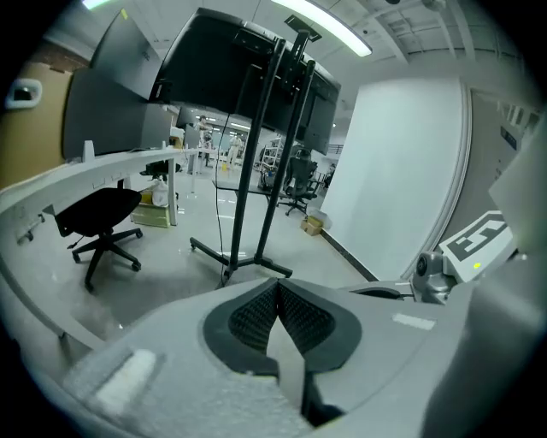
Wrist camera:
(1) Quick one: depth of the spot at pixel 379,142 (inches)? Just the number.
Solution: 42.9
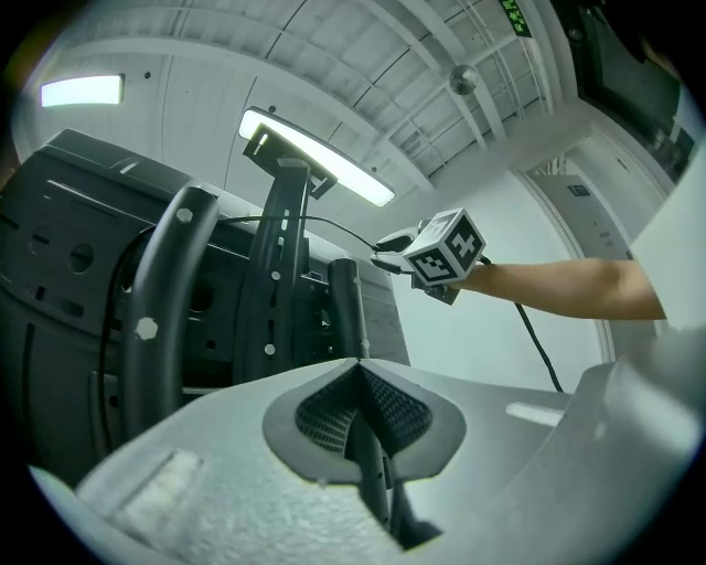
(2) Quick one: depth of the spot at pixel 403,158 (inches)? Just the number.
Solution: 44.8
